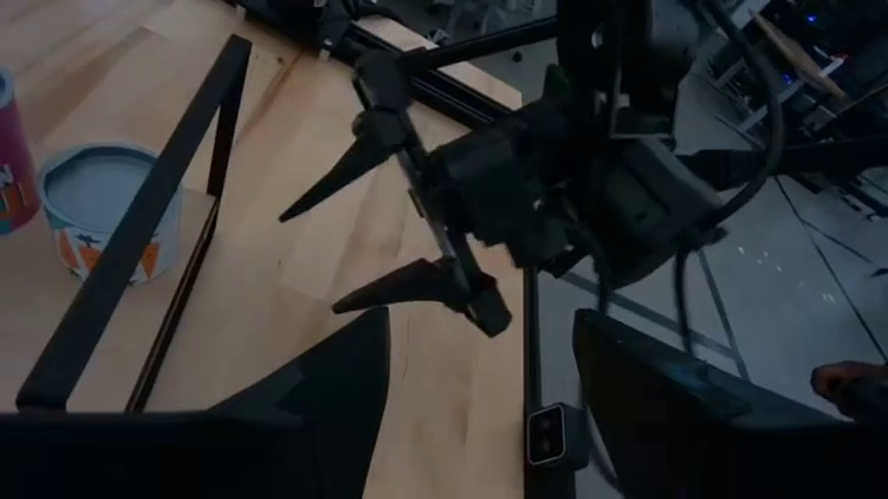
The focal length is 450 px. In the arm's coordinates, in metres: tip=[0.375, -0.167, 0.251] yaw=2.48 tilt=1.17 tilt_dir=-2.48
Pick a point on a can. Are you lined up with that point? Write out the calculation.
Can: pixel (90, 179)
Where the gripper would land if it went straight down: below the picture
Error right in the picture ≈ -0.152 m
Error up in the picture ≈ 0.140 m
Picture right, in the arm's axes = (cos(yaw), sin(yaw)) = (cos(2.48), sin(2.48)) = (-0.789, 0.614)
Picture up, in the arm's axes = (-sin(yaw), cos(yaw)) = (-0.614, -0.789)
Move = error right × picture right + error up × picture up = -0.152 × (-0.789, 0.614) + 0.140 × (-0.614, -0.789) = (0.034, -0.204) m
New position = tip + move = (0.375, -0.167) + (0.034, -0.204) = (0.409, -0.371) m
Length of the move = √(0.034² + (-0.204)²) = 0.207 m
Lined up (within 0.02 m)? 0.207 ≥ 0.02, so no
